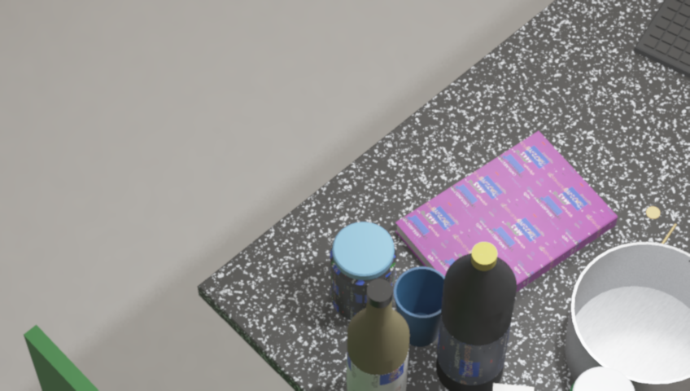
Input: Estimate the true distance between the book near (511, 213) and the bottle near (475, 320).
Output: 33cm
Input: Estimate the true distance between the spot at pixel (206, 198) and the jar near (360, 265).
Output: 118cm
Input: Estimate the true distance between the spot at pixel (639, 351) and the spot at pixel (626, 252).
Output: 14cm
Input: Estimate the true distance between the spot at pixel (487, 343) and the spot at pixel (377, 259).
Output: 19cm
